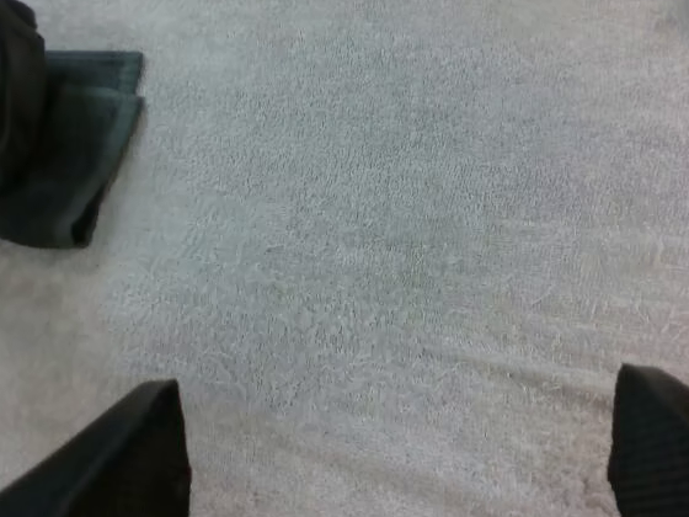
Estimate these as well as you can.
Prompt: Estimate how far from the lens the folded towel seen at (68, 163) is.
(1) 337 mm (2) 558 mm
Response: (2)

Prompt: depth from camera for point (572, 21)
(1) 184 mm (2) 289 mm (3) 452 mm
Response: (3)

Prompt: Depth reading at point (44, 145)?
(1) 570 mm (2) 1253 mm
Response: (1)

